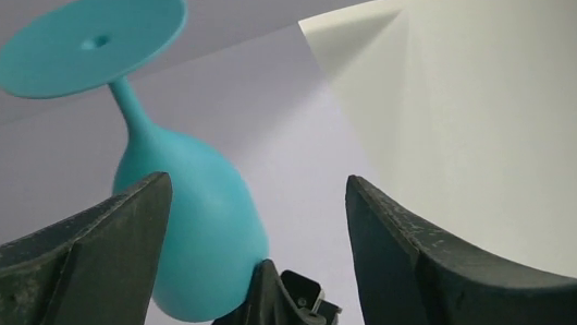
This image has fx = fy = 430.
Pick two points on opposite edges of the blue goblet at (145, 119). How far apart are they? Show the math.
True size ≈ 16.2 cm
Endpoints: (64, 6), (253, 267)
Apparent size = √((253 - 64)² + (267 - 6)²) = 322 px
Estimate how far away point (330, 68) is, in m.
1.02
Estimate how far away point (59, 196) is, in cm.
75.7
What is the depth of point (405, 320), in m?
0.09
